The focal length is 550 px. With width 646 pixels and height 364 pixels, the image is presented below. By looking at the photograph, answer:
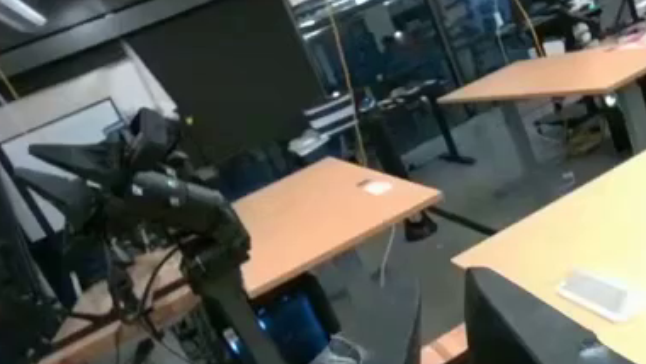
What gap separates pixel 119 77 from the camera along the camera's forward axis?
13.491 ft

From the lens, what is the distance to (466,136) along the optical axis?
4.580 meters

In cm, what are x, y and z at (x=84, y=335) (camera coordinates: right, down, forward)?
(-87.1, 57.3, 218.6)

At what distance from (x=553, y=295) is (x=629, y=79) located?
1729 millimetres

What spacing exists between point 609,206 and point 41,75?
3912 millimetres

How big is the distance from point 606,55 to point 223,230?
2.878 m

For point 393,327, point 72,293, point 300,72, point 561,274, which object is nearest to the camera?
point 393,327

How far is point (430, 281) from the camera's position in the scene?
116.65 inches

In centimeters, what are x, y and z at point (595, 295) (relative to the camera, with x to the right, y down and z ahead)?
(48.6, 20.1, 92.3)

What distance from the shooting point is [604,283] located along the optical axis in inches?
36.82

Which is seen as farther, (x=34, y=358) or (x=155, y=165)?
(x=34, y=358)

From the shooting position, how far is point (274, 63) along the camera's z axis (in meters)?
4.176

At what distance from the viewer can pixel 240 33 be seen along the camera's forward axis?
4149mm

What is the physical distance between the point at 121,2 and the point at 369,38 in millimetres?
1753

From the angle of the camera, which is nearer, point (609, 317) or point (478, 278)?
point (478, 278)

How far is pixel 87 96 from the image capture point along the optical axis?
408.8 cm

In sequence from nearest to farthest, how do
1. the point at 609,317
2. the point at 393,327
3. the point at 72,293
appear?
1. the point at 393,327
2. the point at 609,317
3. the point at 72,293

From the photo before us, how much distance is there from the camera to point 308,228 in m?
2.249

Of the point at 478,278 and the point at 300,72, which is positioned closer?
the point at 478,278

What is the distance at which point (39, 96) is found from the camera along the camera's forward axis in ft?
13.373

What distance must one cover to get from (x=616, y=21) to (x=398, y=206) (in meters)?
2.588

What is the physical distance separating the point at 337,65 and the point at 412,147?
0.903m

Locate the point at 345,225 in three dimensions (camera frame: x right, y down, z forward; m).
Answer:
(0.091, 0.160, 2.053)
